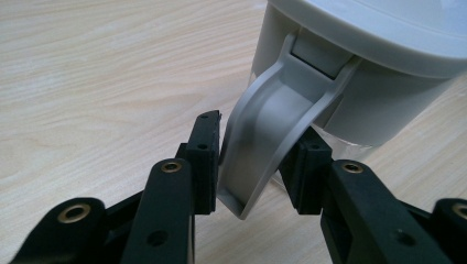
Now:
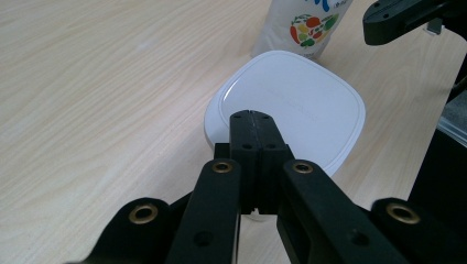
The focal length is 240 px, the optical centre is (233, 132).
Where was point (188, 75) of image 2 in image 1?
hidden
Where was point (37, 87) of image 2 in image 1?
[154, 14]
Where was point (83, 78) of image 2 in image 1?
[196, 17]
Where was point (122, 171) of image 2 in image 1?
[218, 106]
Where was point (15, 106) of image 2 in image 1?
[131, 24]
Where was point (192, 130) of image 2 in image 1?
hidden
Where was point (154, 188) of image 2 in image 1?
hidden
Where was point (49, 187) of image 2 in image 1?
[140, 98]
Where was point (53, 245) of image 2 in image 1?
[129, 154]
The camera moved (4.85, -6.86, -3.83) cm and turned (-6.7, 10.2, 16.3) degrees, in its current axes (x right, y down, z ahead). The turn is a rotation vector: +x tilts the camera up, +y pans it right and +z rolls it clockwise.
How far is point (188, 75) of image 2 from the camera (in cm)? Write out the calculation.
In image 1: hidden, so can't triangulate
Estimated depth: about 28.4 cm
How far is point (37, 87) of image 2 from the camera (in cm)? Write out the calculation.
In image 1: (154, 14)
Lens distortion: small
With the camera's turn undone = (154, 14) rotated by (6.7, -10.2, -16.3) degrees = (56, 2)
Disparity in y = 2 - 87 = -85 px
Pixels from centre = 2 - 132 = -130 px
Depth = (focal length * move down - pixels from centre * move ahead) / disparity = (240 * (-6.86) - (-130) * (-3.83)) / (-85) = (-1646.4 - 497.9) / (-85) = -2144.3 / (-85) = 25.2 cm
